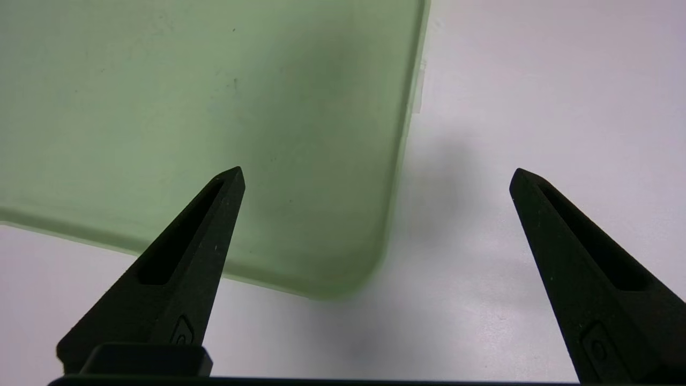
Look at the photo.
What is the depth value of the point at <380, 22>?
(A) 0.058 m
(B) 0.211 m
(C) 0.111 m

B

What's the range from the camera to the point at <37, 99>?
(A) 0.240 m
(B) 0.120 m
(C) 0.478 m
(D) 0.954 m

A

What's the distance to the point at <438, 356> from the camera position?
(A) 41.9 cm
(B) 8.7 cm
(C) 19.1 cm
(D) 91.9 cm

C

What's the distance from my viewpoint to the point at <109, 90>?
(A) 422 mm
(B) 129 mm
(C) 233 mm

C

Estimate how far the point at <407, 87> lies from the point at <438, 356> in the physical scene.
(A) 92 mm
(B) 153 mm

B

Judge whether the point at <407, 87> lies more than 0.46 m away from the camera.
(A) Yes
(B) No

B

